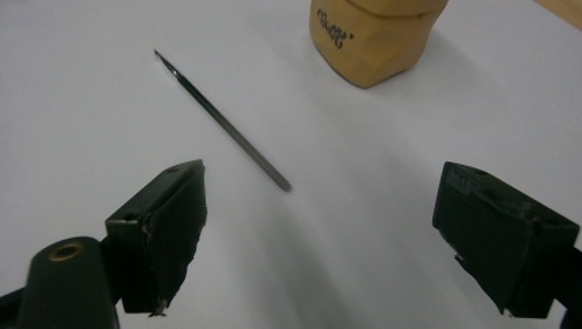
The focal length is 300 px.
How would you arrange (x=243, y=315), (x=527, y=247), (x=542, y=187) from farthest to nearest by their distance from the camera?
(x=542, y=187)
(x=243, y=315)
(x=527, y=247)

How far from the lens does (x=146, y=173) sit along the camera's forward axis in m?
0.181

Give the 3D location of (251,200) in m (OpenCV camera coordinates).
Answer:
(-0.022, 0.021, 0.173)

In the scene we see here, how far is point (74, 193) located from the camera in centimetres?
17.4

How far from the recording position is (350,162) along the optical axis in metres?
0.184

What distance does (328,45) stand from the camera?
8.02 inches

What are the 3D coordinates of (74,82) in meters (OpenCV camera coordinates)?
(-0.155, -0.058, 0.213)

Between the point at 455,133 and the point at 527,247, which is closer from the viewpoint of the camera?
the point at 527,247

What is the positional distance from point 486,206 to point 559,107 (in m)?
0.196

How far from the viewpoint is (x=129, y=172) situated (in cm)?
18.1

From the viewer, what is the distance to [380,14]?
0.520ft

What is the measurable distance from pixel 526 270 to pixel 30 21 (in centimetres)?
34.6

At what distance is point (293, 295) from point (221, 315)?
0.036 m

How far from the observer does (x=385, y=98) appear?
8.17 inches

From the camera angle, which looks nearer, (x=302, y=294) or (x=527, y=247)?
(x=527, y=247)

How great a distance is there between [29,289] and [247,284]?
11.1 centimetres

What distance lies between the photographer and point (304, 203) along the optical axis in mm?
172
